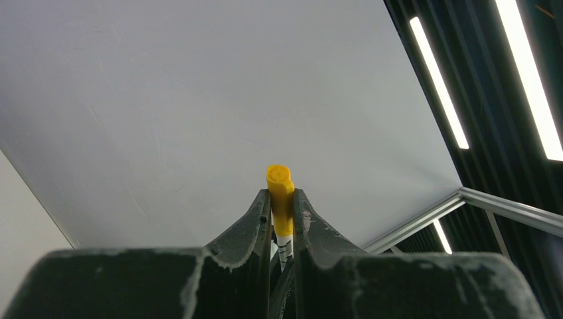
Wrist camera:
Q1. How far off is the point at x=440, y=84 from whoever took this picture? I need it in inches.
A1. 90.3 in

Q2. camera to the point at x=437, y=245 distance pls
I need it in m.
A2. 3.702 m

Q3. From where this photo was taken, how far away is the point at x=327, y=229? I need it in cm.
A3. 9.2 cm

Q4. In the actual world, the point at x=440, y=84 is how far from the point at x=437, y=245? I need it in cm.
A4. 233.8 cm

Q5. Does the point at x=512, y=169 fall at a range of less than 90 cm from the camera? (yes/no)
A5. no

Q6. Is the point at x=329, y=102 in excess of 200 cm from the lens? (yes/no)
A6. no

